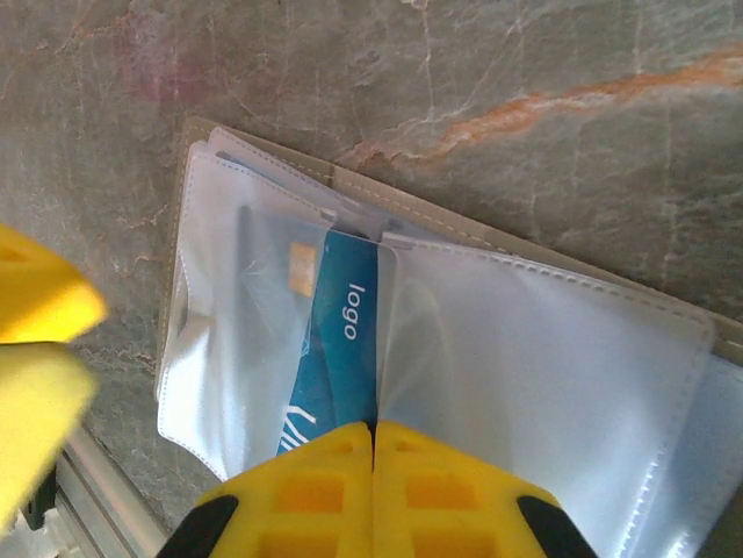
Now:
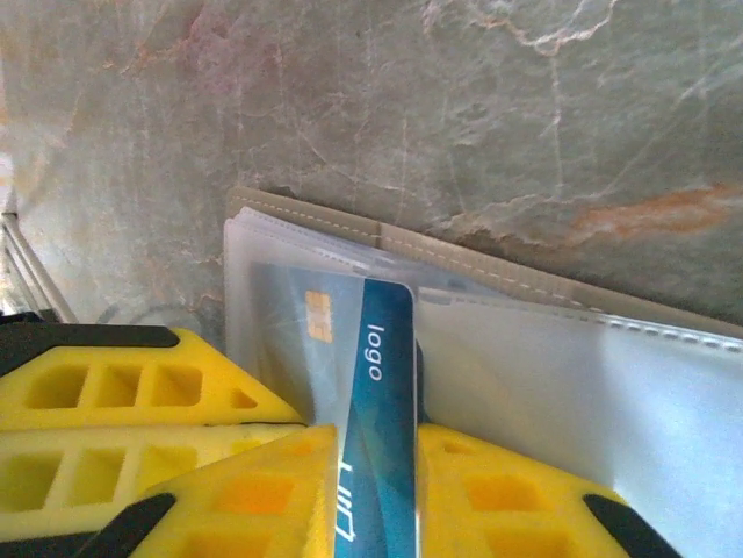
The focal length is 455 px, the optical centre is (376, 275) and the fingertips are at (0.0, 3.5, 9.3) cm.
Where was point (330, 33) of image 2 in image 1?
[256, 2]
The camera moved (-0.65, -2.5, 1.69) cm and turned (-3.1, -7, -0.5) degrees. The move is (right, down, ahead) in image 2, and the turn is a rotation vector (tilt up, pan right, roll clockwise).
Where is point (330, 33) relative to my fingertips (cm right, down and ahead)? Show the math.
In image 1: (256, 2)
Lens distortion: small
Without the rotation = (256, 2) rotated by (3.1, 7, 0.5) degrees = (313, -26)
Shift in y = -26 − 33 = -59 px
Pixels from centre = -26 − 275 = -301 px
Depth = (focal length × move down − pixels from centre × move ahead) ÷ shift = (455 × (-2.5) − (-301) × 1.69) ÷ (-59) = (-1137.5 − (-508.69)) ÷ (-59) = -628.81 ÷ (-59) = 10.7 cm
Right of the camera = (x − centre x) × depth ÷ focal length = (330 − 376) × 10.7 ÷ 455 = -1.1 cm
Down from the camera = (y − centre y) × depth ÷ focal length = (33 − 275) × 10.7 ÷ 455 = -5.7 cm
From the fingertips = (right, down, depth) − fingertips = (-1.1, -5.7, 10.7) − (0.0, 3.5, 9.3) = (-1.1, -9.2, 1.4) cm
Would the fingertips close on that exact spot? no
